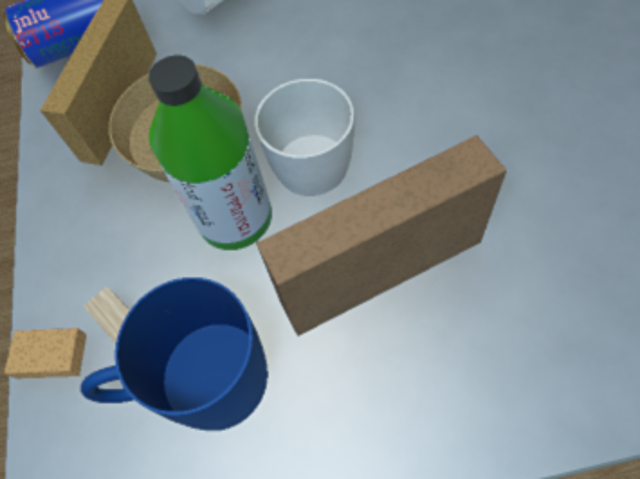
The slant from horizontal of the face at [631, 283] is 0 degrees.
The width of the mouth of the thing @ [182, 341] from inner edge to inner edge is 8.5 cm.
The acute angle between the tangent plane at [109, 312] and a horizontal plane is 0 degrees.
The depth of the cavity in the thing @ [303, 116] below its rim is 6.7 cm.
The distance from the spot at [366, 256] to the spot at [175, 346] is 17.1 cm.
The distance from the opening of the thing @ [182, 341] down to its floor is 8.3 cm.
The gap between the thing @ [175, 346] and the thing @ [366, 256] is 2.4 cm.
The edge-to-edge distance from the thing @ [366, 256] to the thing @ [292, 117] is 6.5 cm.
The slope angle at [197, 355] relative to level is 0 degrees.
